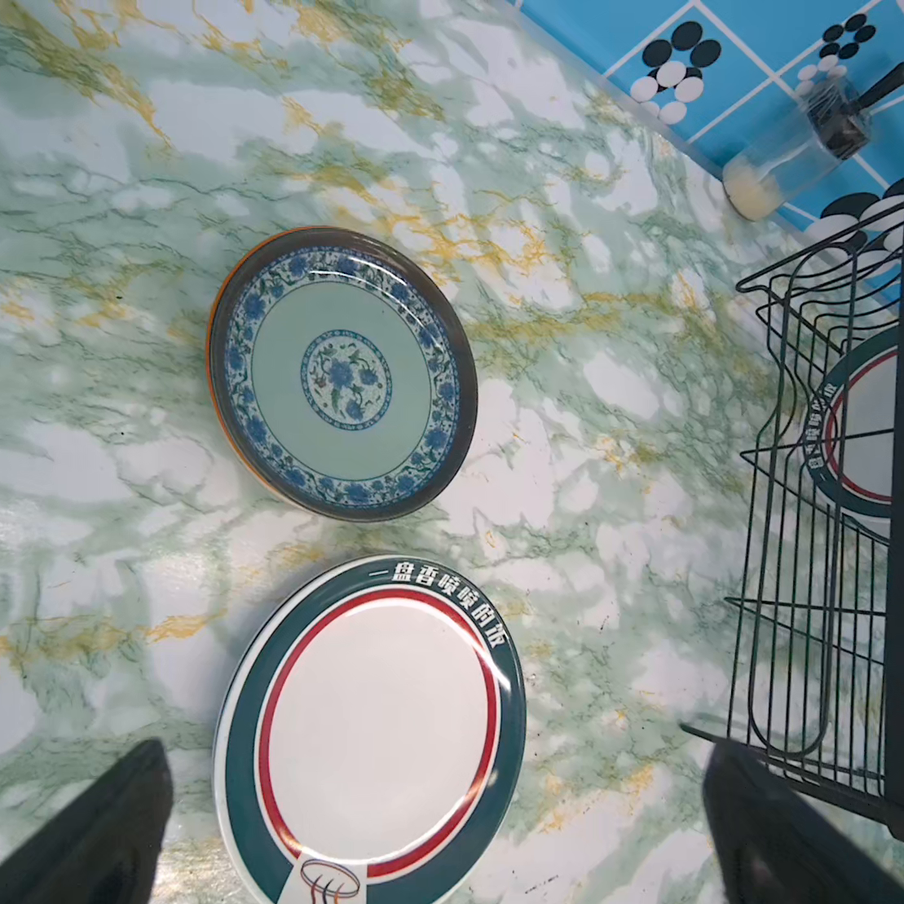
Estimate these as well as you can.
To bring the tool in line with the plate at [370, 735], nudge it left.
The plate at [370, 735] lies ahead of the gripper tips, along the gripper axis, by 0.15 metres.
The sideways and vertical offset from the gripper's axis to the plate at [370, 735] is 0.03 metres to the left and 0.19 metres down.
